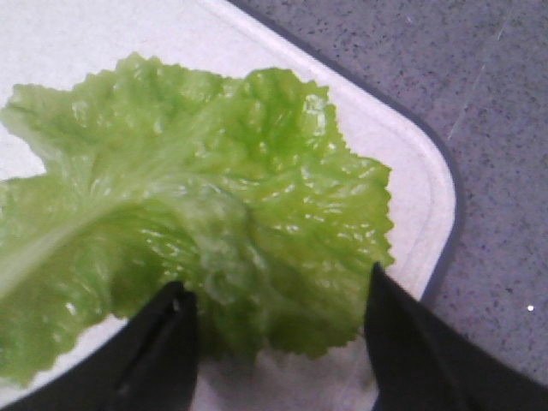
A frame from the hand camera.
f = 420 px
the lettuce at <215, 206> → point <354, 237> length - 4.6 centimeters
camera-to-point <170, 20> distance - 18.1 centimeters
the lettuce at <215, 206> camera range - 12.6 centimeters
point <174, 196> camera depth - 12.8 centimeters
